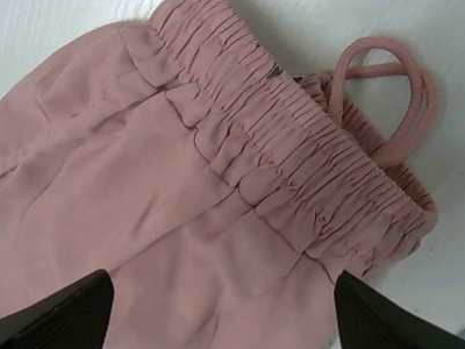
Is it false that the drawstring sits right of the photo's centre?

No.

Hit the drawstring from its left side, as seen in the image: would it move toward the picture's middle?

No.

